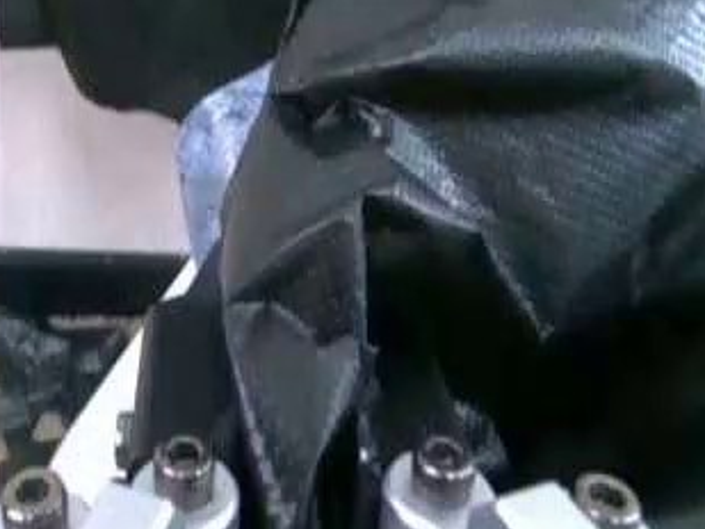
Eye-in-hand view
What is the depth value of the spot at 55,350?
52.2 centimeters

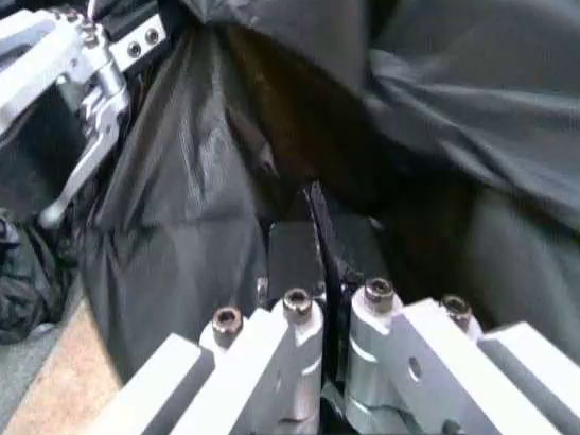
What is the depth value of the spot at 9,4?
72.0 centimeters

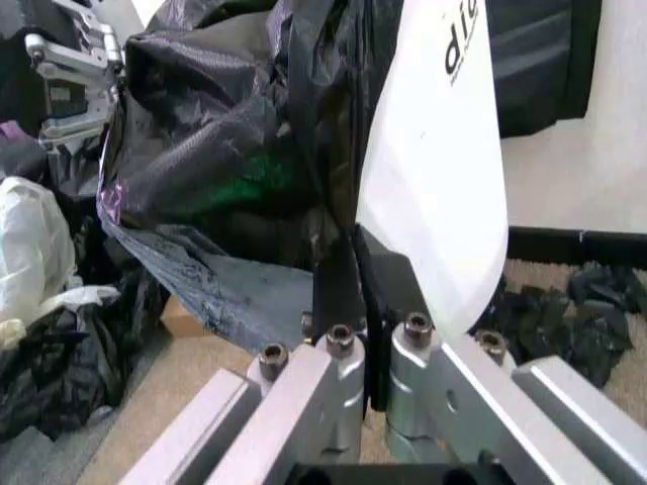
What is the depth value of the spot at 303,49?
11.8 centimeters

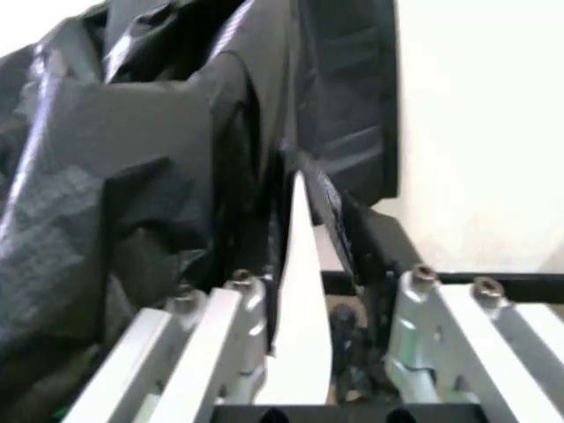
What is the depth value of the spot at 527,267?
49.3 centimeters

